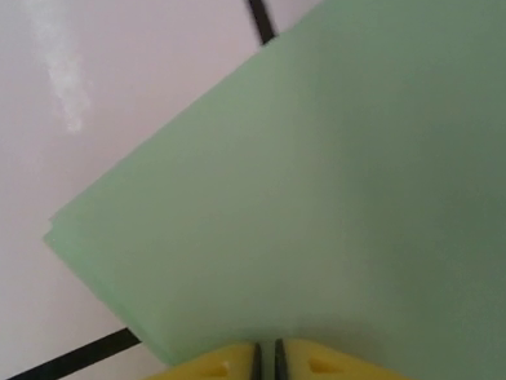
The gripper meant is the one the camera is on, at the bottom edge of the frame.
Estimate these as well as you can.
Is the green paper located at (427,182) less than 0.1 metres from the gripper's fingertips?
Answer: yes
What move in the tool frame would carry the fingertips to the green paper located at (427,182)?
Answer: right: 0.034 metres / up: 0.023 metres / forward: 0.031 metres
